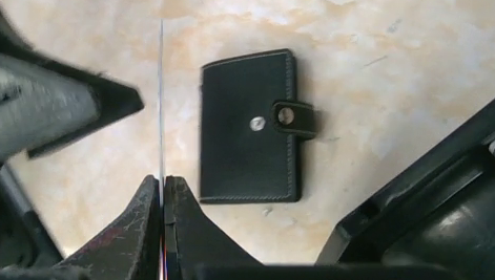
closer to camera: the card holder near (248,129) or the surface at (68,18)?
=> the card holder near (248,129)
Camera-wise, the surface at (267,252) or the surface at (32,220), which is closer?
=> the surface at (267,252)
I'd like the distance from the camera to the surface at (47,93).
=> about 17.4 cm
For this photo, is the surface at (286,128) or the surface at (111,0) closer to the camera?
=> the surface at (286,128)
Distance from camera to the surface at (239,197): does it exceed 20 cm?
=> yes
